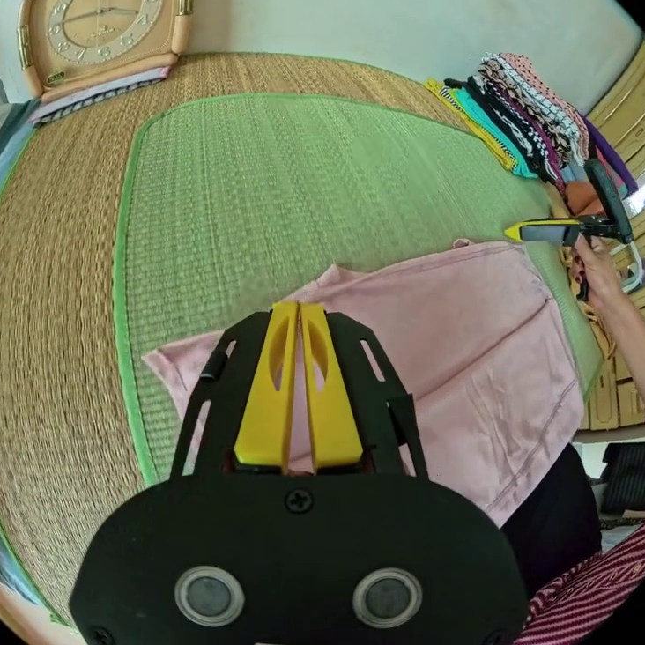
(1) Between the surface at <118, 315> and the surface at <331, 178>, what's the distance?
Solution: 29.5 cm.
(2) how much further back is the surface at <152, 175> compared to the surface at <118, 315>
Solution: 4.5 cm.
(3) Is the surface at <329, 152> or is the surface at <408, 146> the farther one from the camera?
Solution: The surface at <408, 146>.
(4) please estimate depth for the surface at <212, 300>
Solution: 20.9 cm.
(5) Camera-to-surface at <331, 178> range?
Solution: 29.4 cm.
